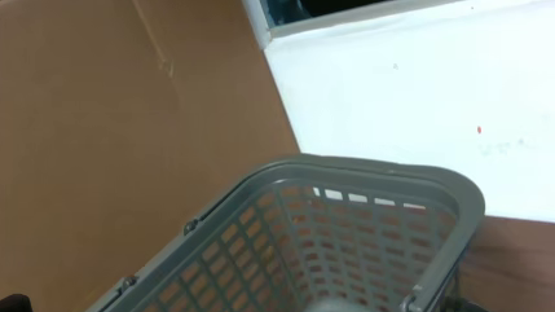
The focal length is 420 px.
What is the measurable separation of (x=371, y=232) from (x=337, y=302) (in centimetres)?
17.8

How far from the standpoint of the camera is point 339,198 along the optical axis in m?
0.545

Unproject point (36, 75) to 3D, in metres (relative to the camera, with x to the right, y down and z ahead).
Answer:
(-0.288, -0.097, 0.475)

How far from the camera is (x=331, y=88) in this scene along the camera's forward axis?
0.778m

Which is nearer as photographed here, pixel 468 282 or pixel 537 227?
pixel 468 282

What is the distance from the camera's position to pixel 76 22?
0.512m

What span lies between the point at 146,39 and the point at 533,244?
65.8 cm

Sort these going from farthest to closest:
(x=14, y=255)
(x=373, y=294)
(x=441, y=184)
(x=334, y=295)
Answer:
1. (x=334, y=295)
2. (x=373, y=294)
3. (x=14, y=255)
4. (x=441, y=184)

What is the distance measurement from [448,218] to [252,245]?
24.5cm

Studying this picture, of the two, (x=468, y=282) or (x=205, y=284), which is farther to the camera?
(x=468, y=282)

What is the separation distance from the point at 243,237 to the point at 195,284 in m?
0.088

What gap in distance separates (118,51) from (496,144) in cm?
57.7

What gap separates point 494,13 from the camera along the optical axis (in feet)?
1.912

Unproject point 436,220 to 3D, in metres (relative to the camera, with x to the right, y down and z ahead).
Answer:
(0.159, 0.066, 0.443)

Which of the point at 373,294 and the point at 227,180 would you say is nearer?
the point at 373,294

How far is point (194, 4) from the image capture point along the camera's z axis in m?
0.659

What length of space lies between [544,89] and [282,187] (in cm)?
37.4

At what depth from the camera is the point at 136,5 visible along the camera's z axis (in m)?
0.578

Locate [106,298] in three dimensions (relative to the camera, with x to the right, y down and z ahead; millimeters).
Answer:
(-182, 151, 425)

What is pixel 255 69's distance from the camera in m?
0.769

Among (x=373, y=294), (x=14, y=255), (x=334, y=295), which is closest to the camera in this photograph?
(x=14, y=255)

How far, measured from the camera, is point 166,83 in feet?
2.030

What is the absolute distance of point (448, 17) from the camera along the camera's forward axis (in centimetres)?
61.4
